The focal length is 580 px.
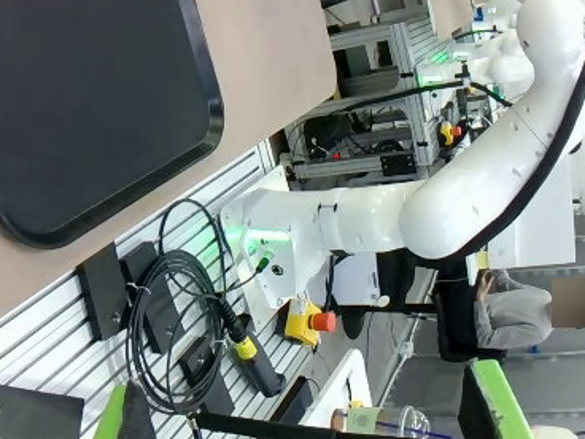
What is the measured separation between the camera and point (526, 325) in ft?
9.28

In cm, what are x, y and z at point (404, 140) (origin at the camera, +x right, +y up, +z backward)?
(51.9, 36.2, -261.8)

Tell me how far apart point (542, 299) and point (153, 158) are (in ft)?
8.97

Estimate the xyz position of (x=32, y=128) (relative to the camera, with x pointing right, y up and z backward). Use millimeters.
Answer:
(-219, 77, -450)

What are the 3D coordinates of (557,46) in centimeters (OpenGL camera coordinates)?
(36.9, 23.7, -72.0)

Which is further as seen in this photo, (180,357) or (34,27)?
(180,357)

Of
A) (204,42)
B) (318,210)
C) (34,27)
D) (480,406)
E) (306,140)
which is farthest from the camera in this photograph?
(306,140)

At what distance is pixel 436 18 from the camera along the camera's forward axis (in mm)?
2126

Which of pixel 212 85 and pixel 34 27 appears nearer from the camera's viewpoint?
pixel 34 27

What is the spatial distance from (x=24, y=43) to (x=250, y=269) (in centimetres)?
59.3

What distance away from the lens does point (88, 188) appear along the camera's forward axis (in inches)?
19.96

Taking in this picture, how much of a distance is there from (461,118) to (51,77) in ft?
8.03

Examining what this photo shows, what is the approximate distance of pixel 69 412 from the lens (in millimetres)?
621

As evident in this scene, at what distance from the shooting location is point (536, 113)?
2.481 feet

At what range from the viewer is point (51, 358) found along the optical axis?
62.4 centimetres

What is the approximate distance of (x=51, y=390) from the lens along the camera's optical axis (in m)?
0.62

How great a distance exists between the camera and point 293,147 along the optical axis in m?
2.85

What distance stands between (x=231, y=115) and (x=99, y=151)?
0.785 ft

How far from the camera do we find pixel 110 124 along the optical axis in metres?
0.54

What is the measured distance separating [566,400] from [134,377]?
138.26 inches

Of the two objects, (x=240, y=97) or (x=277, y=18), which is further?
(x=277, y=18)

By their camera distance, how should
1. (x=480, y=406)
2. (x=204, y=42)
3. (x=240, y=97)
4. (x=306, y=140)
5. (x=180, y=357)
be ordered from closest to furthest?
(x=480, y=406), (x=204, y=42), (x=240, y=97), (x=180, y=357), (x=306, y=140)

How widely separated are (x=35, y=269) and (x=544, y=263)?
2103mm
